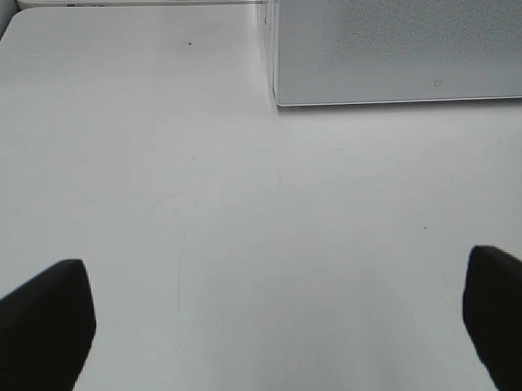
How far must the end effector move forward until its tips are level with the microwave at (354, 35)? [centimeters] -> The microwave at (354, 35): 39.8cm.
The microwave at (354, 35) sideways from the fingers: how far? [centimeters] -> Maybe 8.0cm to the right.
